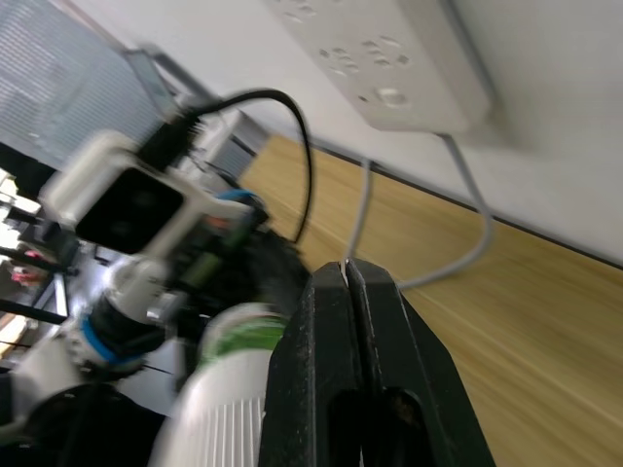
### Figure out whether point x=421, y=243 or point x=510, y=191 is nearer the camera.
point x=510, y=191

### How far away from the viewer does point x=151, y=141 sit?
about 17.9 centimetres

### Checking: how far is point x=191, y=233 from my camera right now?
about 20.4 centimetres

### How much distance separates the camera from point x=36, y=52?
about 119.3 centimetres

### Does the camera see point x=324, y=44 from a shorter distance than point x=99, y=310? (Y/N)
Y

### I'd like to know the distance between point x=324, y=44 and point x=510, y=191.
about 19.3 centimetres

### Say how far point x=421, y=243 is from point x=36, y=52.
about 139.6 centimetres

